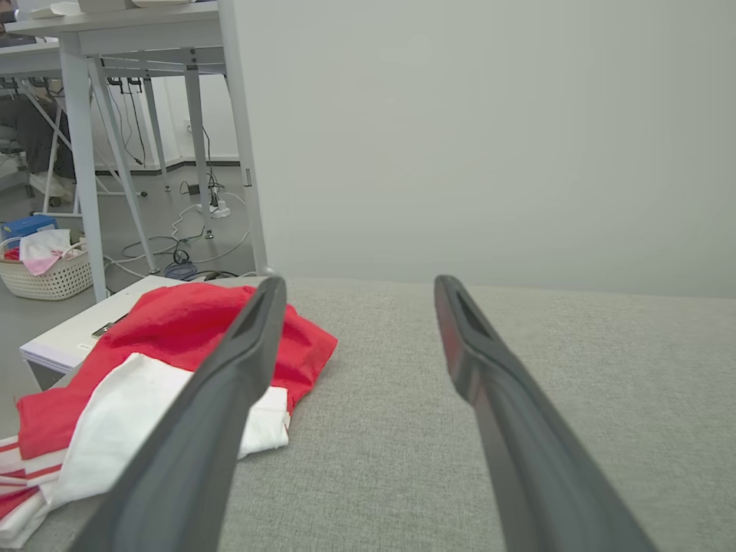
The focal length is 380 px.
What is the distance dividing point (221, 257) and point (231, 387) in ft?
5.075

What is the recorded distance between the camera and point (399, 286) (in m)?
0.501

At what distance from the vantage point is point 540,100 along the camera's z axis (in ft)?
1.927

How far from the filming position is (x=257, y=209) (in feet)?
2.436

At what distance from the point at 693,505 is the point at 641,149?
55.7 cm

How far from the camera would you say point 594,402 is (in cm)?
29.9

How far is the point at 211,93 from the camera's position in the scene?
8.468 feet

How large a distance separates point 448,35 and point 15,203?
2.788m

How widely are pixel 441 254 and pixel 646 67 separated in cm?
42.1

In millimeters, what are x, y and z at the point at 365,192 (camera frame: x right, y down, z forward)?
(-6, -156, 695)

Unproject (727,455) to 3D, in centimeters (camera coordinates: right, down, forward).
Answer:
(24.1, 12.1, 25.7)

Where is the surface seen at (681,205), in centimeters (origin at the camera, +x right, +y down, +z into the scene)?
(51.9, -11.7, 63.4)

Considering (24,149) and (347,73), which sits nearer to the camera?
(347,73)

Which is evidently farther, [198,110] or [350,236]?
[198,110]

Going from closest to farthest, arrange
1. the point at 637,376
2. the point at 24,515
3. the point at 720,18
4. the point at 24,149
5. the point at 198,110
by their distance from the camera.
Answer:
the point at 24,515
the point at 637,376
the point at 720,18
the point at 198,110
the point at 24,149

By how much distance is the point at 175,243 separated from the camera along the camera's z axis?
160.8 cm

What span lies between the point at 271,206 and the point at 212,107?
2404 mm

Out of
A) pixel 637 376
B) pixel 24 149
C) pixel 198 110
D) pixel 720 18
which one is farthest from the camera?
pixel 24 149

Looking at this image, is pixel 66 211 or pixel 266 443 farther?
pixel 66 211

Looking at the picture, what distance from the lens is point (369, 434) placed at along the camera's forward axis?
275 mm

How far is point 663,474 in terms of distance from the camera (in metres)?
0.246

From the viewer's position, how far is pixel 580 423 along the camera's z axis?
282 mm

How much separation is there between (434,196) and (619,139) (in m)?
0.299
